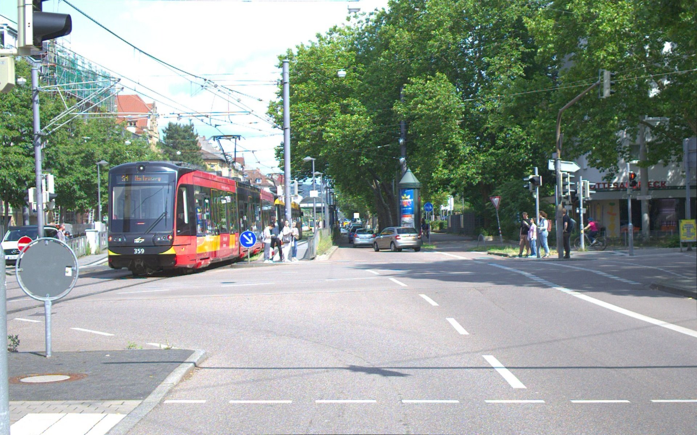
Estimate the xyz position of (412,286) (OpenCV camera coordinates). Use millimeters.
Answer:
(1529, 1687, 28722)

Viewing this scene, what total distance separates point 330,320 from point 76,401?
9715 millimetres

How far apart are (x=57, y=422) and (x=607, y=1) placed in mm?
53614

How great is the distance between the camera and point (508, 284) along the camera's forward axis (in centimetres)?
2956

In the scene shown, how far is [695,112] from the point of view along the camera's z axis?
65390 millimetres

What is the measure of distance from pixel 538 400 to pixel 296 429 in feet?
8.20

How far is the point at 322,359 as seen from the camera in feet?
45.0

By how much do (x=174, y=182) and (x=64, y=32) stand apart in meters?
28.4

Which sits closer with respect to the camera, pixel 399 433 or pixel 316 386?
pixel 399 433

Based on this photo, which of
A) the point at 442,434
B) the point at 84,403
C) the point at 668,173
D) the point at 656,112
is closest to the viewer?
the point at 442,434

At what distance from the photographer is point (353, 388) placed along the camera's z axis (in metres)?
11.2

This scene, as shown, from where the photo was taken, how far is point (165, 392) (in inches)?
426

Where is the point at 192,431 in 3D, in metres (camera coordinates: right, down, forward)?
(-1.10, 1.55, 8.88)

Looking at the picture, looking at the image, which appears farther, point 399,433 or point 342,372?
point 342,372

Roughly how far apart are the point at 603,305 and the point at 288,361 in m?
11.1

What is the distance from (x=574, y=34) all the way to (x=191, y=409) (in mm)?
53973

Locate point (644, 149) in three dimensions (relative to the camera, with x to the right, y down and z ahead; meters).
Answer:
(16.98, -3.63, 70.76)

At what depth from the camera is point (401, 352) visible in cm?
1465

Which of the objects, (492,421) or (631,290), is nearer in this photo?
(492,421)

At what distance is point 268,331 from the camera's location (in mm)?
17775

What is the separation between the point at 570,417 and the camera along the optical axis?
31.4ft

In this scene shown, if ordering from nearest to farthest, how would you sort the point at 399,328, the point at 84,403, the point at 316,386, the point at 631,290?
1. the point at 84,403
2. the point at 316,386
3. the point at 399,328
4. the point at 631,290

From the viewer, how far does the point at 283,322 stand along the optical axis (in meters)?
19.4
